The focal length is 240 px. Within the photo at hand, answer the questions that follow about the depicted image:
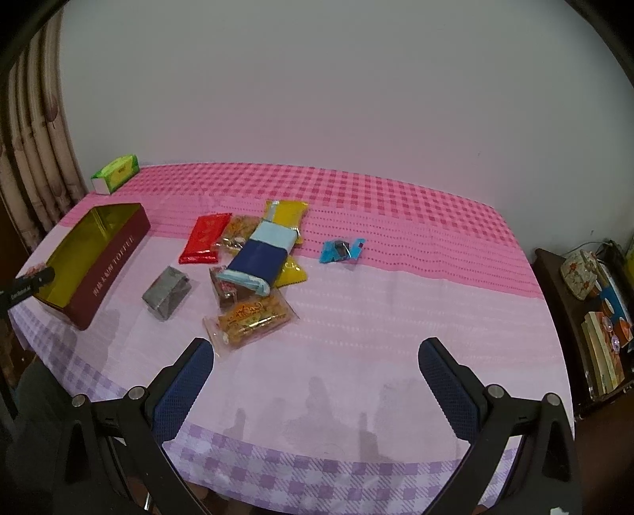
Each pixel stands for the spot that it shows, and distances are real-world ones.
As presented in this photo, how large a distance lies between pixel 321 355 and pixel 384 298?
109 mm

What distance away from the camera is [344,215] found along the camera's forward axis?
0.406m

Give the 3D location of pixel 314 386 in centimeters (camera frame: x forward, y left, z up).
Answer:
(21.6, 0.2, -11.3)

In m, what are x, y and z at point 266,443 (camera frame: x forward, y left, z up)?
(0.174, 0.045, -0.156)

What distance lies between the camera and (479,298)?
0.969ft

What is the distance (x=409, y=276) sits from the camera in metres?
0.319

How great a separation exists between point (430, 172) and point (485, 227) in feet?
0.583

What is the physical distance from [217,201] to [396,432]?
45.6cm

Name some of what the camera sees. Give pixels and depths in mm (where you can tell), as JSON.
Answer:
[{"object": "small blue candy", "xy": [342, 250], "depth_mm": 325}, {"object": "orange packet", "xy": [250, 315], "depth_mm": 245}, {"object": "red packet", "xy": [205, 238], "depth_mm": 333}, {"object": "blue bar", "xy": [260, 258], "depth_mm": 278}, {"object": "teapot", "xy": [581, 273]}, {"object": "grey packet", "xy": [167, 292], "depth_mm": 248}]

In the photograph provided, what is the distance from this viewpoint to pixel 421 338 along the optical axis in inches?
10.02

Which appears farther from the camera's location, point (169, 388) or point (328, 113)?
point (328, 113)

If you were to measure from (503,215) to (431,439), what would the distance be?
59.5 cm

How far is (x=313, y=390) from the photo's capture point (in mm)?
213

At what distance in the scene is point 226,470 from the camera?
0.150m

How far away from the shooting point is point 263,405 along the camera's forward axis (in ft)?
0.654

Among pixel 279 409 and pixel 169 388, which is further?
pixel 279 409

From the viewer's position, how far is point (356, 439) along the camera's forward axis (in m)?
0.180

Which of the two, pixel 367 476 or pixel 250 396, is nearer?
pixel 367 476
